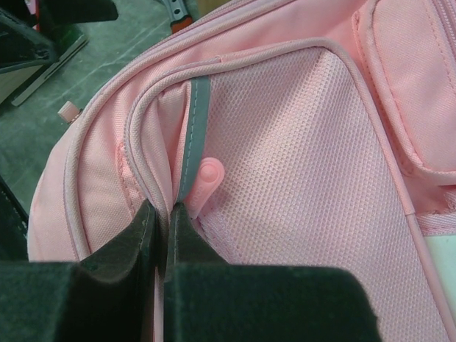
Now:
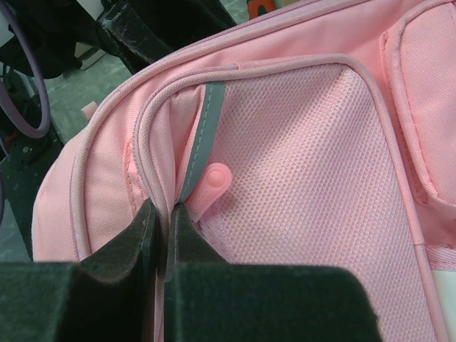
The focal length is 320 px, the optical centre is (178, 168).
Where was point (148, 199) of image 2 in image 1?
moved
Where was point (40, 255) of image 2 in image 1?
out of view
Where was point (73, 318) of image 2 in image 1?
on the gripper
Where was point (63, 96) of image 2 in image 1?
out of view
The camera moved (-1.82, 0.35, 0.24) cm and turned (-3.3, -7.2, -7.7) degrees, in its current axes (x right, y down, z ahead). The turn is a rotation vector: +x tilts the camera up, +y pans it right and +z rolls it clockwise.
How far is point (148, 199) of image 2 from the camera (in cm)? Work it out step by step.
In image 1: it moved, so can't triangulate
Depth by eye: about 13.7 cm
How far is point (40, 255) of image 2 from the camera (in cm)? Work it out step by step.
In image 1: out of view, so can't triangulate
Depth by eye: about 18.0 cm
